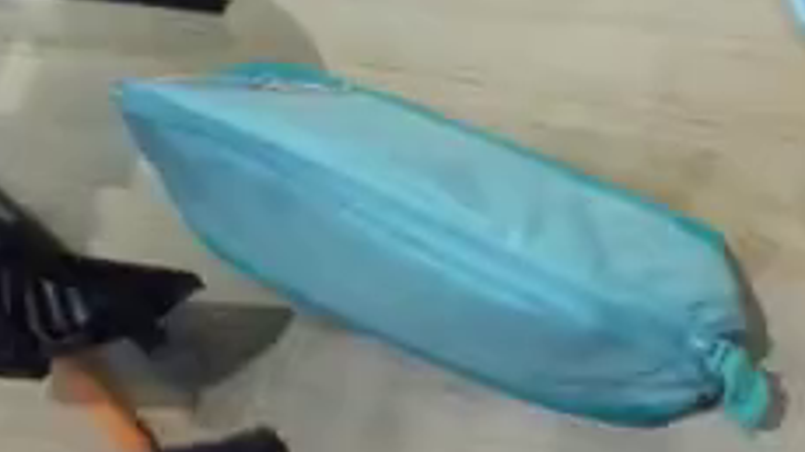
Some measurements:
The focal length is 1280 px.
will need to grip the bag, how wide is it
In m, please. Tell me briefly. Edge to edge, the bag spans 0.083 meters.
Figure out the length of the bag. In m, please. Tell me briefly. The estimate for the length of the bag is 0.228 meters.
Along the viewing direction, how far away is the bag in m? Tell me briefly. The distance from the camera to the bag is 0.398 meters.
